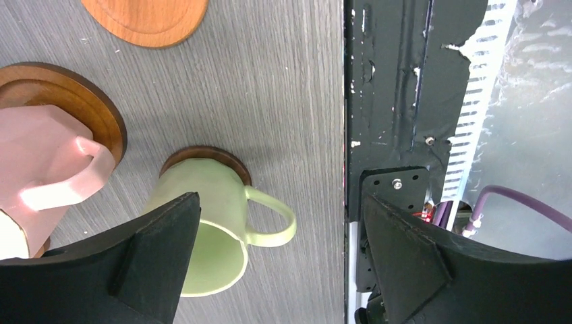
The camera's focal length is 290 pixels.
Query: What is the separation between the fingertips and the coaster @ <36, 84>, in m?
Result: 0.217 m
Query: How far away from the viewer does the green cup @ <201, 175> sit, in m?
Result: 0.238 m
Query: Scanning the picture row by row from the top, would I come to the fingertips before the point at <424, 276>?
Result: Yes
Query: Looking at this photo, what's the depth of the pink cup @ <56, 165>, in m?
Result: 0.188 m
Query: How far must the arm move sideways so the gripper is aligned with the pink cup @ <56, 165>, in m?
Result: Left by 0.147 m
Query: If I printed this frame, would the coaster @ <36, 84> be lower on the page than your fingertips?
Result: No
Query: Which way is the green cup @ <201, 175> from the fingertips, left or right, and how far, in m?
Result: Left by 0.066 m
